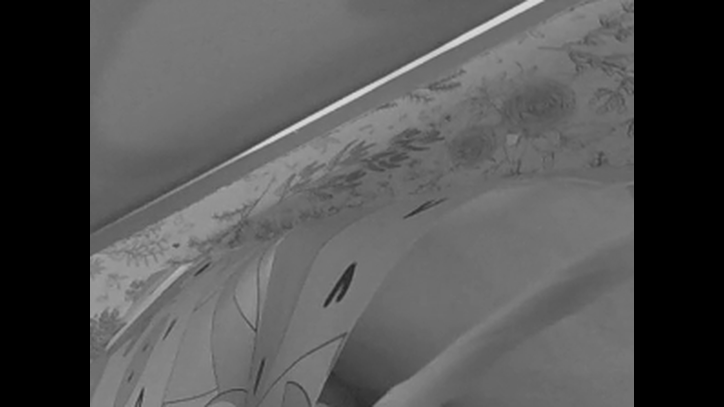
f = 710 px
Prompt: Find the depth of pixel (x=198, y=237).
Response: ~462 mm.

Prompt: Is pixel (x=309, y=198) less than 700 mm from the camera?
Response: Yes.

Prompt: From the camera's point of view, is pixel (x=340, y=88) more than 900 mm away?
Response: No.

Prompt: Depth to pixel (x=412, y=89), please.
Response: ~471 mm.

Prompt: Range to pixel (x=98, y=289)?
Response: ~468 mm.

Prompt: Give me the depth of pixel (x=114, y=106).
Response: ~467 mm.

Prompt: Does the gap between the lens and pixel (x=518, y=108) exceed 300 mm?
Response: Yes.

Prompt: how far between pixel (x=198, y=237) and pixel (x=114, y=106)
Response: ~106 mm.

